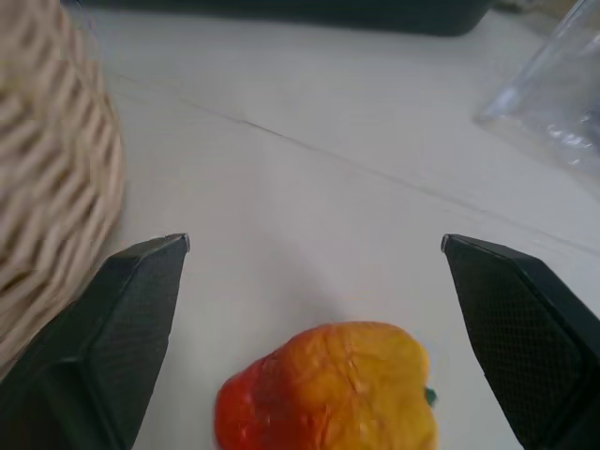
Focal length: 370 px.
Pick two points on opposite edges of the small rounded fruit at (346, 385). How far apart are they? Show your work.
Real size ≈ 6.7 cm
Edge pixels: (223, 385), (426, 385)
Size in pixels = 426 − 223 = 203 px
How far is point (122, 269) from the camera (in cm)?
7.0
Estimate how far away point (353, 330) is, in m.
0.121
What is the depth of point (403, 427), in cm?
10.2
